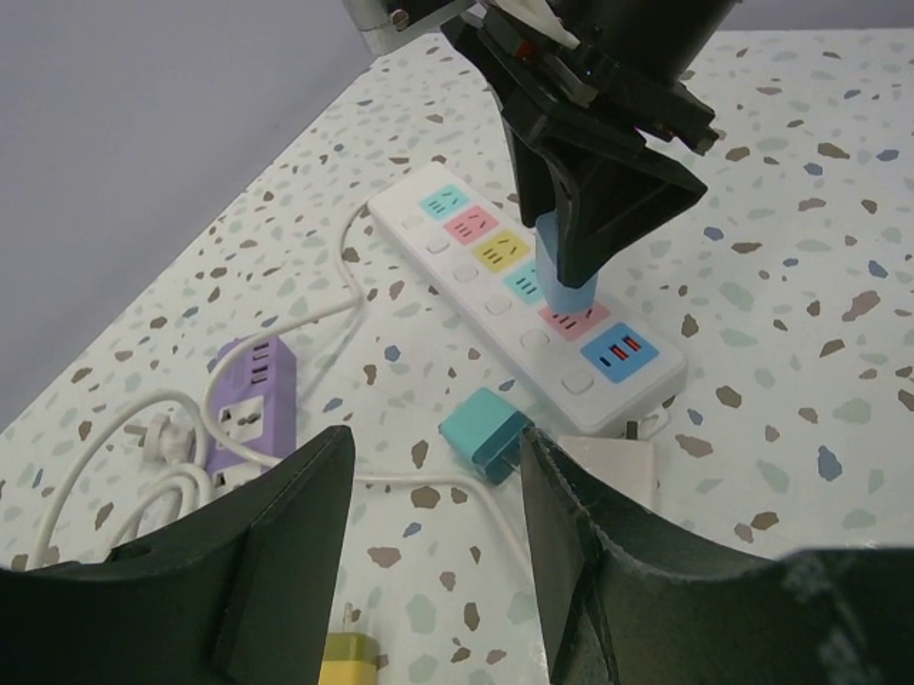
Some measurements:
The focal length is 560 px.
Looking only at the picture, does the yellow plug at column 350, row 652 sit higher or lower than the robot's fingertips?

lower

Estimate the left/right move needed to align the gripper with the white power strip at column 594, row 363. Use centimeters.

8.5 centimeters to the right

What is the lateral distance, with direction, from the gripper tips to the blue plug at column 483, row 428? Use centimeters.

1.9 centimeters to the right

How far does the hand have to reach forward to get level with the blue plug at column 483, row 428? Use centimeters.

10.1 centimeters

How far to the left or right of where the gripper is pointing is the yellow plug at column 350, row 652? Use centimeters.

4.8 centimeters to the left

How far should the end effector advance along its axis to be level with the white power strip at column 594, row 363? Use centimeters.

13.2 centimeters

